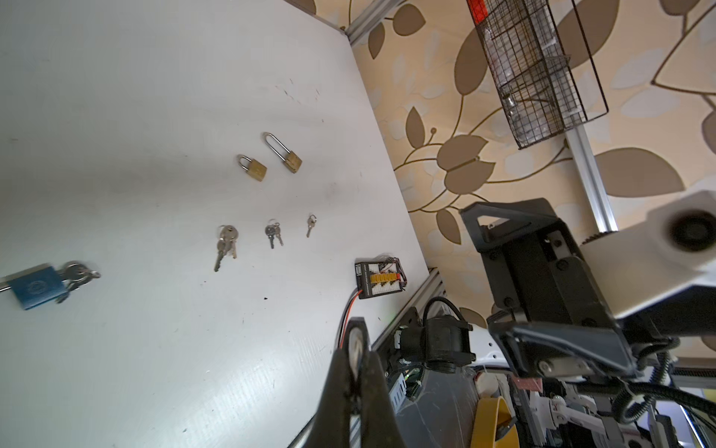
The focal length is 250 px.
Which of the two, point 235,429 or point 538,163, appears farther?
point 538,163

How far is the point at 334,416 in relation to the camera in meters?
0.063

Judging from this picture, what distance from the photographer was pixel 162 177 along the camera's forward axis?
29.2 cm

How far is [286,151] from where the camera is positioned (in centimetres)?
44.0

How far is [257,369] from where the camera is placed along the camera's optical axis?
31.7 centimetres

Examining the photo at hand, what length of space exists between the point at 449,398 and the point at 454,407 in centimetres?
2.8

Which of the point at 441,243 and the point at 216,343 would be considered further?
the point at 441,243

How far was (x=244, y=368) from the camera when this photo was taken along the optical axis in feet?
1.006

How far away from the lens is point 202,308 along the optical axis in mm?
289

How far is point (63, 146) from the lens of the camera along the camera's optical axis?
23.7 cm

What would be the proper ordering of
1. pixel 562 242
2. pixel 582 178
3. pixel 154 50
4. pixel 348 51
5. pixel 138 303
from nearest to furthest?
pixel 562 242 → pixel 138 303 → pixel 154 50 → pixel 582 178 → pixel 348 51

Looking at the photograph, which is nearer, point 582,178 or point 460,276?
point 582,178

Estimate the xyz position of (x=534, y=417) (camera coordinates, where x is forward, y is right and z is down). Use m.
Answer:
(1.056, 0.753, 0.769)

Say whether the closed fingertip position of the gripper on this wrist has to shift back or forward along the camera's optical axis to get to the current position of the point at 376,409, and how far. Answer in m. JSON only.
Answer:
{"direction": "back", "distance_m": 0.029}

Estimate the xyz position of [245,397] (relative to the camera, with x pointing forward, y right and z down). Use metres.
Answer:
(0.300, -0.134, 0.196)

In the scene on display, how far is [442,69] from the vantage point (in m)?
0.671

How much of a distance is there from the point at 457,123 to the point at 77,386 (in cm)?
79.2

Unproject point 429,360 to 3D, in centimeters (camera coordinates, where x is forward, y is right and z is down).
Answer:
(44.3, 12.7, 22.7)

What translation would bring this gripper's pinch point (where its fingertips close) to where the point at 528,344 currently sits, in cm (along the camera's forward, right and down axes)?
(8.1, 12.1, 2.9)

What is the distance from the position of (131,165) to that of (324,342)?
0.335 metres

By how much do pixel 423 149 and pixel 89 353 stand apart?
752 mm

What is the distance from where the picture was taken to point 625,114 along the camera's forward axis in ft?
1.635

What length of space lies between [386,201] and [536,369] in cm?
51.4

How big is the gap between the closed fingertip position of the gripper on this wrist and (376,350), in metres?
0.431

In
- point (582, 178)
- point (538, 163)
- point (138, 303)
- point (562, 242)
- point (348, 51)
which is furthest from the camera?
point (348, 51)

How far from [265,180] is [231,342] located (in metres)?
0.221

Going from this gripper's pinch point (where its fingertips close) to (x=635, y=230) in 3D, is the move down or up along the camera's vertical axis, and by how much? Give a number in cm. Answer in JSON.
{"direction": "up", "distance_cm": 4.7}
